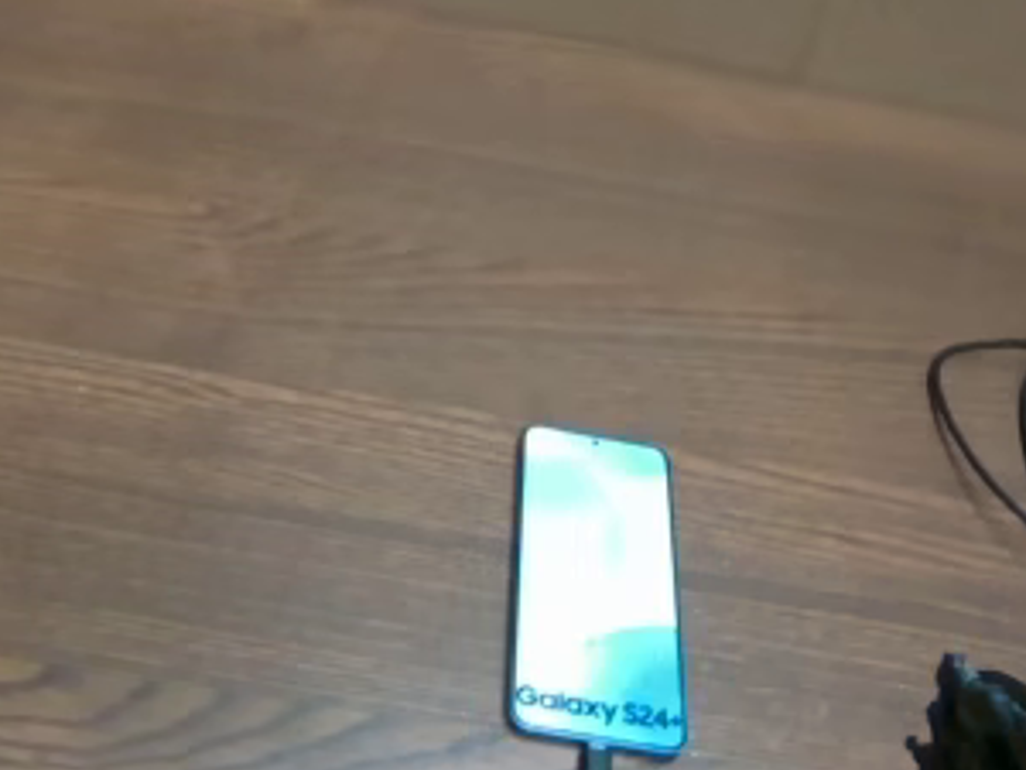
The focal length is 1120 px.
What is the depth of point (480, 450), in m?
0.548
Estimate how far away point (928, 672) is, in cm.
50.6
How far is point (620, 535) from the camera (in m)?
0.520
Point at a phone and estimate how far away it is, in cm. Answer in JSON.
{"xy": [600, 675], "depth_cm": 46.8}
